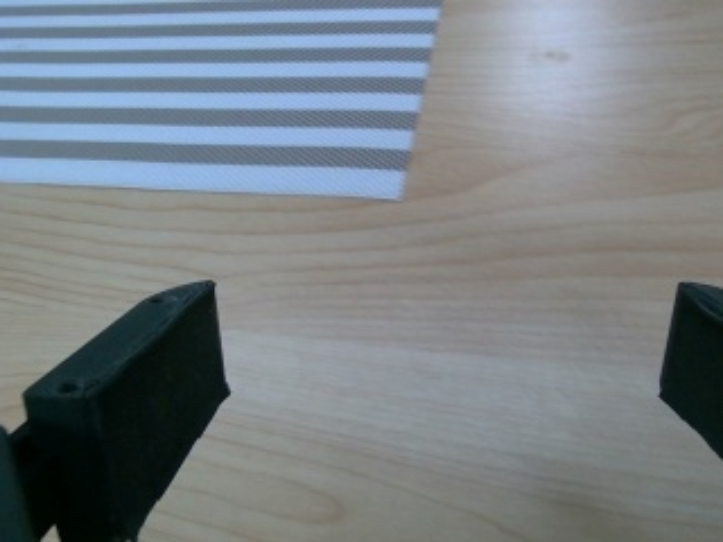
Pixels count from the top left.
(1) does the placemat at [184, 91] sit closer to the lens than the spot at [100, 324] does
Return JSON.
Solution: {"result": false}
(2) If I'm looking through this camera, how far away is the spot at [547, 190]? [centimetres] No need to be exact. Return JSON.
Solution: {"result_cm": 17}
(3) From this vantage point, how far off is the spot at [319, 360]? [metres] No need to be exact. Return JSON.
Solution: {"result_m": 0.16}
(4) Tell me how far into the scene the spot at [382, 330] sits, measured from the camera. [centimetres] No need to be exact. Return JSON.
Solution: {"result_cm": 16}
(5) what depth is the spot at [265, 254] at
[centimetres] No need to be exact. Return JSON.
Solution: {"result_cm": 18}
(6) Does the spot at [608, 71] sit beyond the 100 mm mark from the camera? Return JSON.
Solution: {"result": true}
